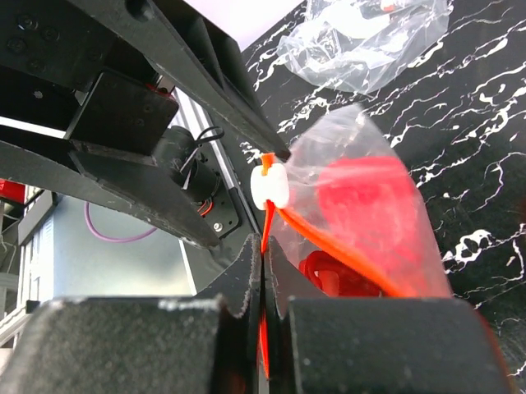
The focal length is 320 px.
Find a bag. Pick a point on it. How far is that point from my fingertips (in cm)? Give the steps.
Where the fingertips would meet: pixel (262, 242), depth ≈ 14.9 cm
Bag: pixel (353, 45), depth ≈ 49.6 cm
Ahead = object depth − fingertip depth = 49.6 − 14.9 = 34.7 cm
Right of the fingertips ≈ 13.8 cm
Down from the fingertips ≈ -26.0 cm
Distance = √(ahead² + right² + down²) = √(34.7² + 13.8² + (-26.0)²) = 45.5 cm
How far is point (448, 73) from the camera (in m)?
0.421
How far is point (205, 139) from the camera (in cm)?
57.9
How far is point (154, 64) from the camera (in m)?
0.125
